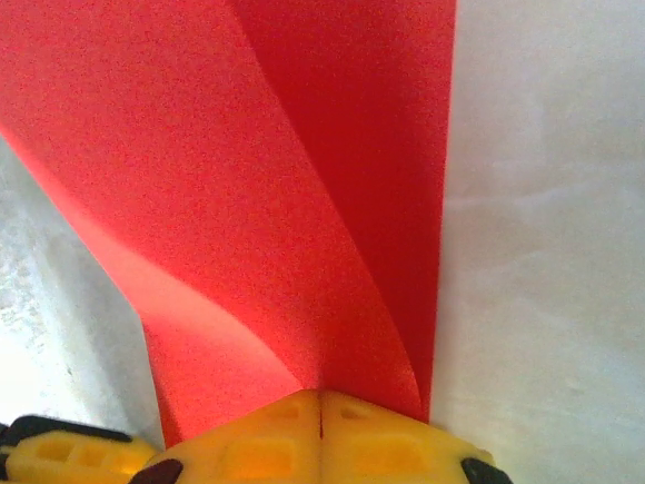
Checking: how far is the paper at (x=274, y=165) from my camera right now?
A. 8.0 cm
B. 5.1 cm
A

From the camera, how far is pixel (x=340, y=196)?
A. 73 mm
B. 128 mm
A

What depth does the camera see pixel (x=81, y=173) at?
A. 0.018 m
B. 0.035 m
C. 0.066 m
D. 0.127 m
D

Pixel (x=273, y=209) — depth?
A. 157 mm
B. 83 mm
B

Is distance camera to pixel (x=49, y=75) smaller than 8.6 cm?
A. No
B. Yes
A

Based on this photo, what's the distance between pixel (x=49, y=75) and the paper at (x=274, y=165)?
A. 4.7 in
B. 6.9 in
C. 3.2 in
C

